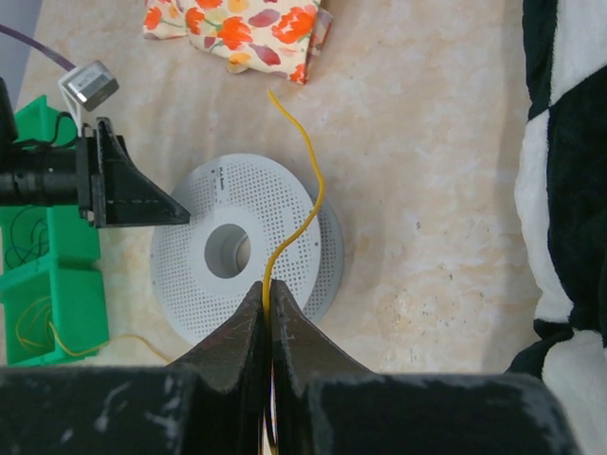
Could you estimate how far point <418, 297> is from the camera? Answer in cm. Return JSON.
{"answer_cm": 39.0}
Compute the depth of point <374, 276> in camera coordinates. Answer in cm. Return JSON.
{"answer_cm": 41.0}
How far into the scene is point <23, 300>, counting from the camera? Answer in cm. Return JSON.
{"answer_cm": 57.2}
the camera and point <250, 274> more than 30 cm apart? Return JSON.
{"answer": true}
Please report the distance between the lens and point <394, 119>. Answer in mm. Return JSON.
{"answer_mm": 429}
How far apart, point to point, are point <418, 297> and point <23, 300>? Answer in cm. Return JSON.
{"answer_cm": 55.0}
